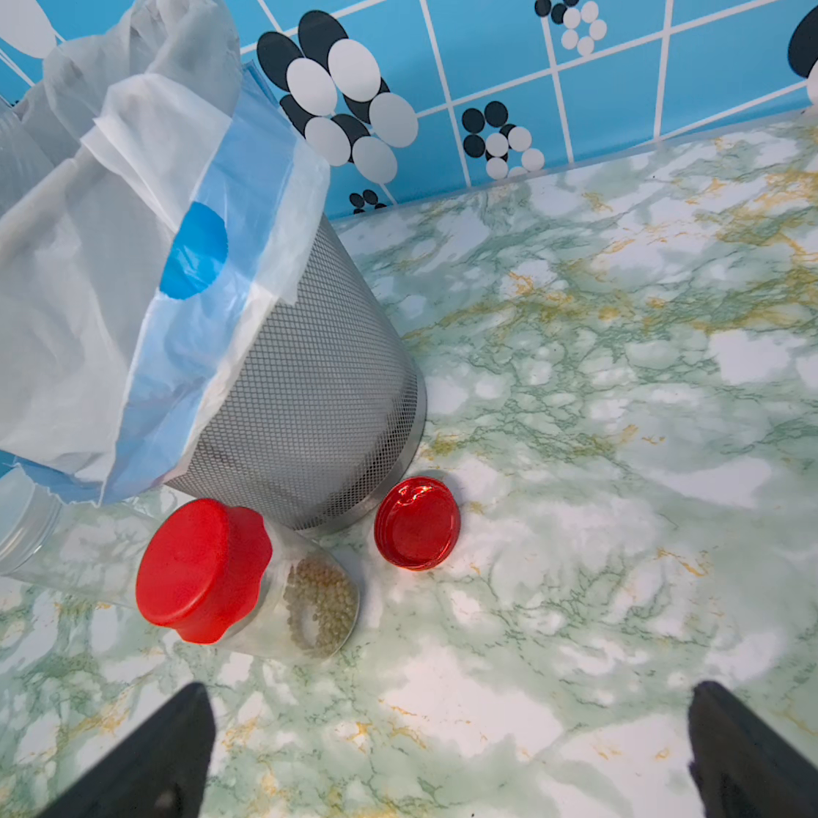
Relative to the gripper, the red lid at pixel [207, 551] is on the left.
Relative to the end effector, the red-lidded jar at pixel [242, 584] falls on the left.
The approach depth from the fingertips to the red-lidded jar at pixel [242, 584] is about 0.135 m.
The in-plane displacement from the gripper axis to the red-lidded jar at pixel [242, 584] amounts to 0.106 m left and 0.097 m down.
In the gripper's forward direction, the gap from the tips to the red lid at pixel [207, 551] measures 0.140 m.
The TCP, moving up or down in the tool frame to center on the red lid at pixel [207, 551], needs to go 0.080 m down.
